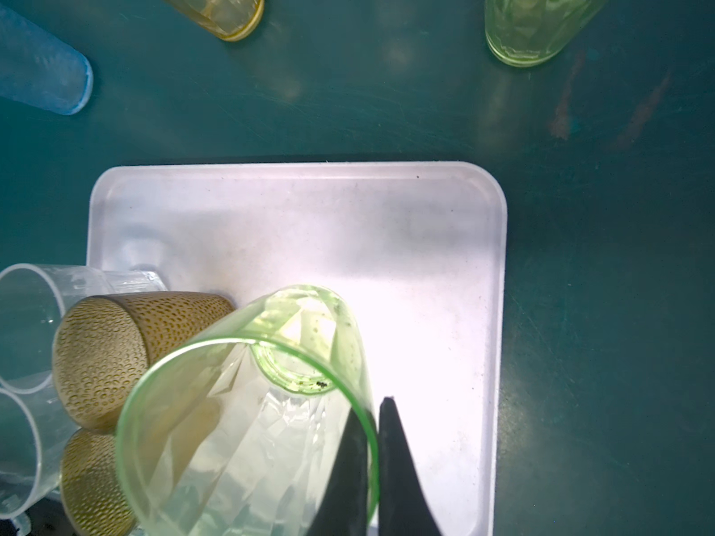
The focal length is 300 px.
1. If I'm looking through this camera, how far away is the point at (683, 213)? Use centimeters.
18.5 cm.
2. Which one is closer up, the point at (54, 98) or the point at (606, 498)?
The point at (606, 498).
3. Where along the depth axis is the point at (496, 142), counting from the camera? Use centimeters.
21.2 cm.
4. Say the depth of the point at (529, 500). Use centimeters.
21.7 cm.
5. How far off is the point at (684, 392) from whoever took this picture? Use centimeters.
19.0 cm.
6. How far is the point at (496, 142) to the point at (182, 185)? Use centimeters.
27.6 cm.
